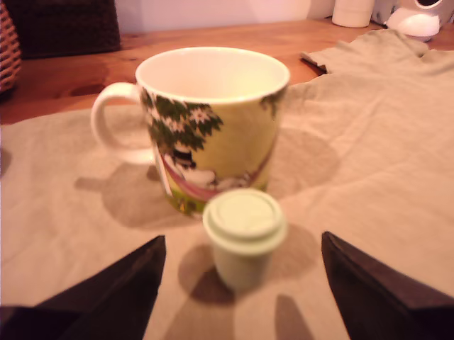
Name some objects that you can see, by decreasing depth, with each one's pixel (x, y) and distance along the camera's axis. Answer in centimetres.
1. white cylindrical container: [349, 13], 58.8 cm
2. wicker basket: [10, 52], 30.2 cm
3. beige cloth: [364, 155], 24.8 cm
4. mug with cartoon print: [213, 117], 14.3 cm
5. small white lidded cup: [244, 227], 13.0 cm

